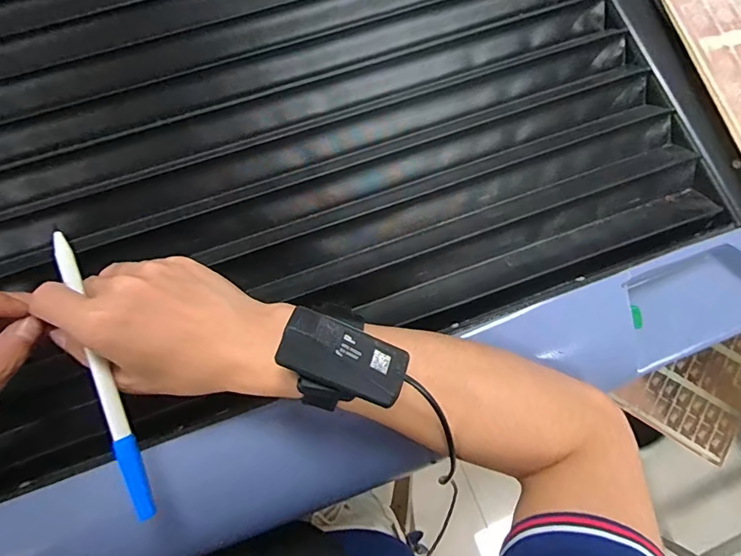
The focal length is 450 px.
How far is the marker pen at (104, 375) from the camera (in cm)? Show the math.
Opposite edges: (54, 231), (149, 519)
True span parallel to the image plane ≈ 17.5 cm
Apparent span = √((149 − 54)² + (519 − 231)²) = 303 px
Depth = focal length × true span ÷ apparent span = 450 × 17.5 ÷ 303 = 26.0 cm
